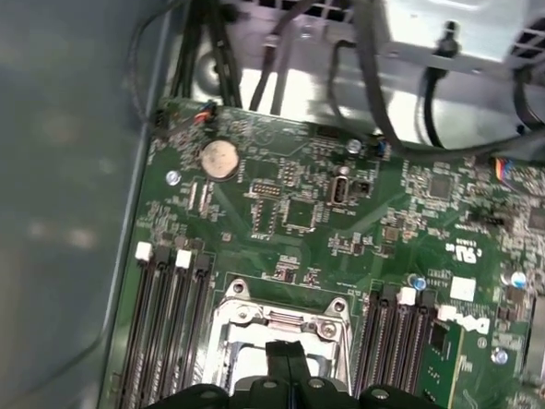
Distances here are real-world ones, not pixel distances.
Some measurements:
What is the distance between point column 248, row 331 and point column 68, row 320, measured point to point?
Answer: Roughly 8.6 cm
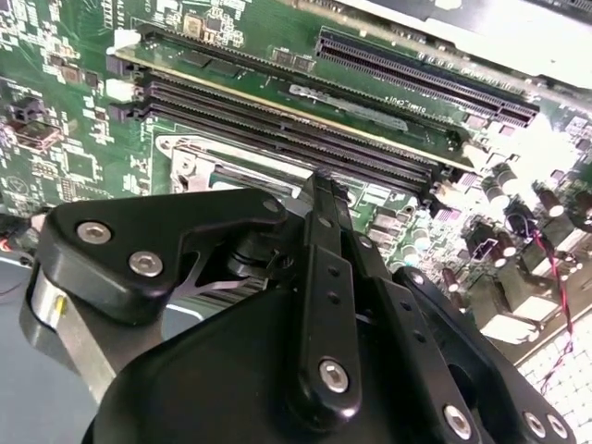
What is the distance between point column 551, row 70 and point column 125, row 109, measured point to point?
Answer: Roughly 14.6 cm
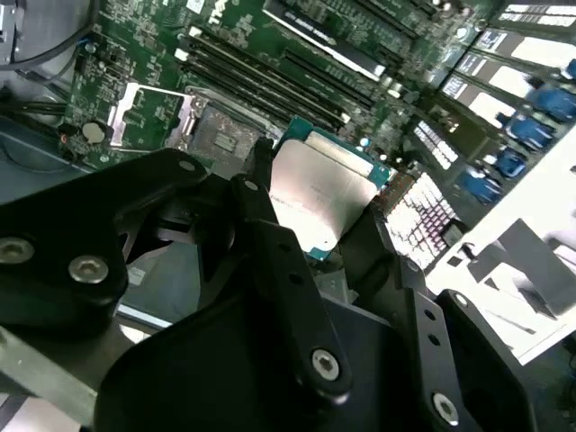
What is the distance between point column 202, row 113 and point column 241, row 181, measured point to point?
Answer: Roughly 23.5 cm
